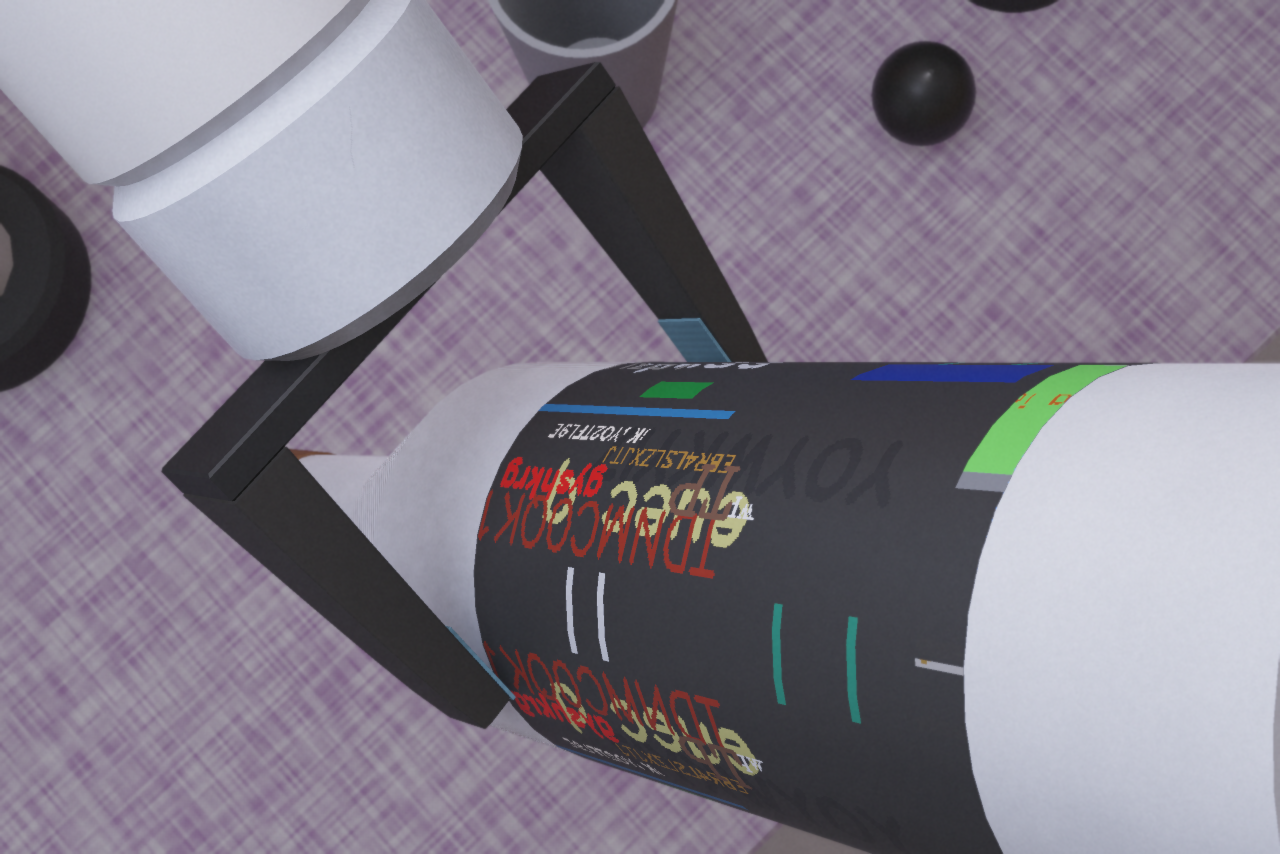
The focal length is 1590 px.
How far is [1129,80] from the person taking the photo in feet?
2.072

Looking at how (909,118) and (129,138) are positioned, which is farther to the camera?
(909,118)

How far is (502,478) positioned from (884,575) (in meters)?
0.093

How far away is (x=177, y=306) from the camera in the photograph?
0.623 metres

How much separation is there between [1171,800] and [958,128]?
46.5 cm

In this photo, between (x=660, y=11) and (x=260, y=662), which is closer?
(x=660, y=11)

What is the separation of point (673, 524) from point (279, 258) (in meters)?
0.070

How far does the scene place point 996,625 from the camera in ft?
0.619

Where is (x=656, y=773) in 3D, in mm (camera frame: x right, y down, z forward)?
(3, 57, 263)

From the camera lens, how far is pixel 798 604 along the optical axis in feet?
0.704

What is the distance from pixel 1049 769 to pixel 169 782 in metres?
0.466

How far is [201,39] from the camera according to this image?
0.217 meters

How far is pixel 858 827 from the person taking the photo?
0.728 ft

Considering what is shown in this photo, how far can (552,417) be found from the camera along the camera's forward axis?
0.280m

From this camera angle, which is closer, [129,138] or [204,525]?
[129,138]

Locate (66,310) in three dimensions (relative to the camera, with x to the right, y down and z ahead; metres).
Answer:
(-0.218, -0.044, 0.603)

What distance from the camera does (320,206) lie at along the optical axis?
9.06 inches
